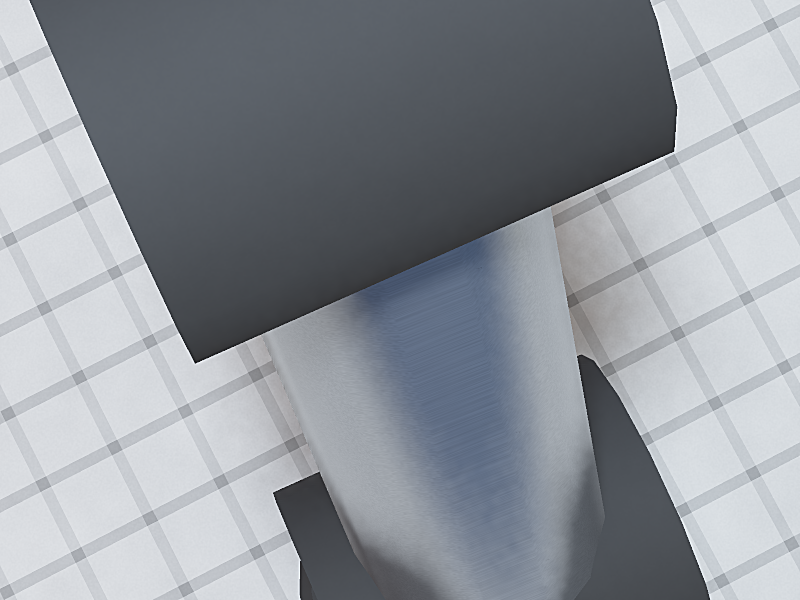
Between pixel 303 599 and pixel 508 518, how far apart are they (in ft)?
0.715

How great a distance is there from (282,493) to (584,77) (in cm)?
27.5

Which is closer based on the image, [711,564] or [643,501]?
[643,501]

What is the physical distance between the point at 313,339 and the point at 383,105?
90 mm

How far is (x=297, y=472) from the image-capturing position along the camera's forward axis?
0.799 m

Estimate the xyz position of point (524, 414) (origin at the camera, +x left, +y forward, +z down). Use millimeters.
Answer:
(-27, 519, 25)

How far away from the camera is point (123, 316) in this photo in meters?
0.807

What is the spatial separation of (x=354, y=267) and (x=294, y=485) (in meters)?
0.250

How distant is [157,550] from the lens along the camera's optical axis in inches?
31.30

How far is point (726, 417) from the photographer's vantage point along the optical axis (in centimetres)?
80.3

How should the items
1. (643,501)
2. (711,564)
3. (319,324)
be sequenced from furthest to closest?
(711,564)
(643,501)
(319,324)

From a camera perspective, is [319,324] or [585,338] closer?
[319,324]

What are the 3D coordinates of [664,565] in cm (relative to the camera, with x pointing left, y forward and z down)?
(-6.9, 62.4, 6.9)

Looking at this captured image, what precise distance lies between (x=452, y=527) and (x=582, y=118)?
16.6 centimetres

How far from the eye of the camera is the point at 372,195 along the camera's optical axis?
0.404 metres

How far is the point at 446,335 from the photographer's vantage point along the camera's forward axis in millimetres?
471

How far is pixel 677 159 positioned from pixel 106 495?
0.734 ft

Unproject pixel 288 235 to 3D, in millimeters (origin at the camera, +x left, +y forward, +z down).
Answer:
(19, 403, -11)

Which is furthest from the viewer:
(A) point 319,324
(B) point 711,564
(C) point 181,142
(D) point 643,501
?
(B) point 711,564

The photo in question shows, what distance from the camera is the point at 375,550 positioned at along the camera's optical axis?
58.2 centimetres

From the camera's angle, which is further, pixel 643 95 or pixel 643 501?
pixel 643 501

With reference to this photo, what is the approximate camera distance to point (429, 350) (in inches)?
18.67

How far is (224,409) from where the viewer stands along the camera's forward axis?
0.802 meters
